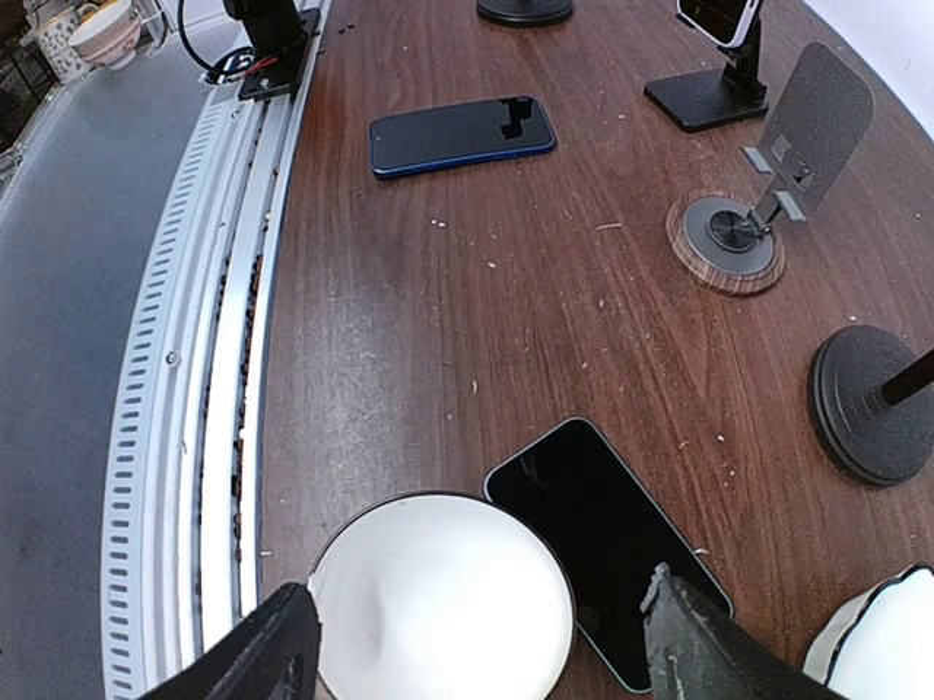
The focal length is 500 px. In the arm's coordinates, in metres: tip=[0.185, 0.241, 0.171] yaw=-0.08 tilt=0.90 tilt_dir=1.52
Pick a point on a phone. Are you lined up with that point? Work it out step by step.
Phone: at (491, 130)
Spot straight below the gripper: (492, 600)
Gap right in the picture ≈ 0.008 m
Gap up in the picture ≈ 0.337 m
Picture right, in the arm's axes = (cos(yaw), sin(yaw)) = (cos(-0.08), sin(-0.08)) = (0.997, -0.080)
Picture up, in the arm's axes = (-sin(yaw), cos(yaw)) = (0.080, 0.997)
Move = gap right × picture right + gap up × picture up = 0.008 × (0.997, -0.080) + 0.337 × (0.080, 0.997) = (0.035, 0.335) m
New position = tip + move = (0.185, 0.241) + (0.035, 0.335) = (0.220, 0.576) m
Length of the move = √(0.035² + 0.335²) = 0.337 m
Lined up (within 0.02 m)? 0.337 ≥ 0.02, so no
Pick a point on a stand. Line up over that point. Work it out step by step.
Stand: at (870, 404)
Spot straight below the gripper: (492, 600)
Gap right in the picture ≈ 0.241 m
Gap up in the picture ≈ 0.083 m
Picture right, in the arm's axes = (cos(yaw), sin(yaw)) = (cos(-0.08), sin(-0.08)) = (0.997, -0.080)
Picture up, in the arm's axes = (-sin(yaw), cos(yaw)) = (0.080, 0.997)
Move = gap right × picture right + gap up × picture up = 0.241 × (0.997, -0.080) + 0.083 × (0.080, 0.997) = (0.247, 0.063) m
New position = tip + move = (0.185, 0.241) + (0.247, 0.063) = (0.432, 0.304) m
Length of the move = √(0.247² + 0.063²) = 0.255 m
Already lined up (within 0.02 m)? 0.255 ≥ 0.02, so no
